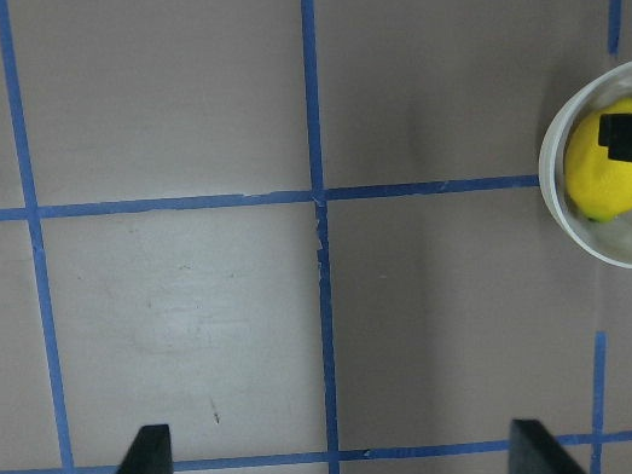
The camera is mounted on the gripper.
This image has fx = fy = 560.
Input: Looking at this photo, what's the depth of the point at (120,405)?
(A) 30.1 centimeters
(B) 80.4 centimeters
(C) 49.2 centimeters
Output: C
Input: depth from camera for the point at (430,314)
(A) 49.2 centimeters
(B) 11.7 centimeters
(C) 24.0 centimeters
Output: A
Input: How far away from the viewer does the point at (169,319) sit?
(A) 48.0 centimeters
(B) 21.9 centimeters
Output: A
